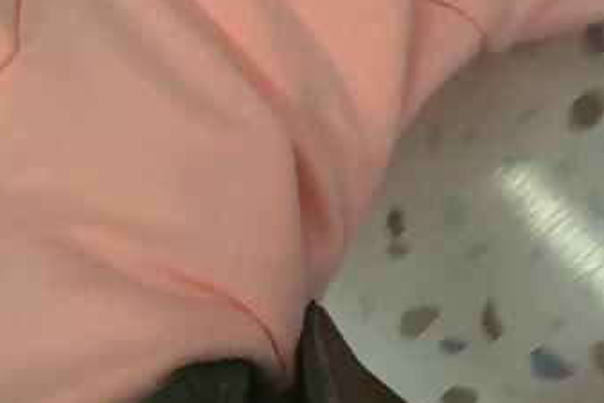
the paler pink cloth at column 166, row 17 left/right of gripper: left
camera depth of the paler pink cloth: 14.3 centimeters
